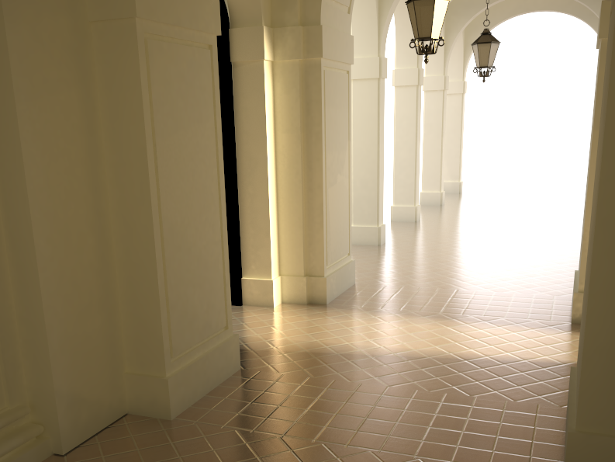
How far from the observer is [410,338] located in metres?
8.67

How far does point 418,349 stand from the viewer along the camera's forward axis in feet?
27.1

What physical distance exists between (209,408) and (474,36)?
21.6m

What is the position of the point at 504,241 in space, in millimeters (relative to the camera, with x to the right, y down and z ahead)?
(4443, 264, 15564)

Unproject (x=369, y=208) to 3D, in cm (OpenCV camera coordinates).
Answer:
(139, -48, 1546)

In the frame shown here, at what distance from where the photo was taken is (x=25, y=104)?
5265 mm

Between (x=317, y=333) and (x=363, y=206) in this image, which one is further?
(x=363, y=206)

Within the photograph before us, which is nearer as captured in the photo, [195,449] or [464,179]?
[195,449]

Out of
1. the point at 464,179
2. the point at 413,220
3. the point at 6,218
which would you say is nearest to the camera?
the point at 6,218

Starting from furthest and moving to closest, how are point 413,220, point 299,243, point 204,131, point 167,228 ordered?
point 413,220
point 299,243
point 204,131
point 167,228

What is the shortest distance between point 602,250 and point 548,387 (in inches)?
104

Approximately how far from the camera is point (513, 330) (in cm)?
893

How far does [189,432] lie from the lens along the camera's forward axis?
19.8 feet

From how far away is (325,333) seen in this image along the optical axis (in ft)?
29.4

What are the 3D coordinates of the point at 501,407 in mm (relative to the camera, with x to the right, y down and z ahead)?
(1884, 1702, 6477)

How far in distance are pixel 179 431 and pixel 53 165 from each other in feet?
8.41

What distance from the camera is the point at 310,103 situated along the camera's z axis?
10137mm

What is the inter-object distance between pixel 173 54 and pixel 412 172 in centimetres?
1315

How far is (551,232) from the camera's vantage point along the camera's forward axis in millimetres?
16671

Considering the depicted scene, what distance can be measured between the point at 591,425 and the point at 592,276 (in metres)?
1.13

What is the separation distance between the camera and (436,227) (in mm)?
18001

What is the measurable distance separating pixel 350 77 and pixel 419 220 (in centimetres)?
873

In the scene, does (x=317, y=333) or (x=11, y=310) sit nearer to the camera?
(x=11, y=310)
